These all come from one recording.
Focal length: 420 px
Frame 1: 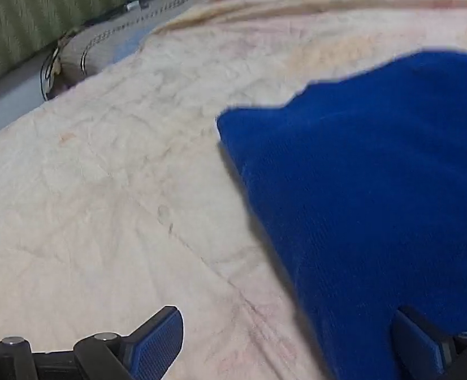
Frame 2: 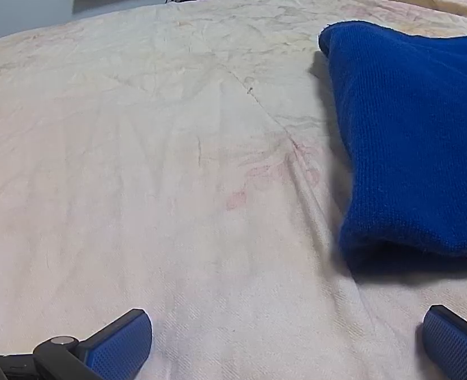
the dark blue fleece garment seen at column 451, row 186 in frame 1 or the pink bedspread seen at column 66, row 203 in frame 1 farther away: the pink bedspread
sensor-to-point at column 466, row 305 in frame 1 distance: 5.5 in
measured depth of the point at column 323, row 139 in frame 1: 9.0 in
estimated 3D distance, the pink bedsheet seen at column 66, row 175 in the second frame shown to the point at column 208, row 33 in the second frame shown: 11.6 in
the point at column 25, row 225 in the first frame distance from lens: 13.8 in
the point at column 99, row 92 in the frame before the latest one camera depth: 22.0 in
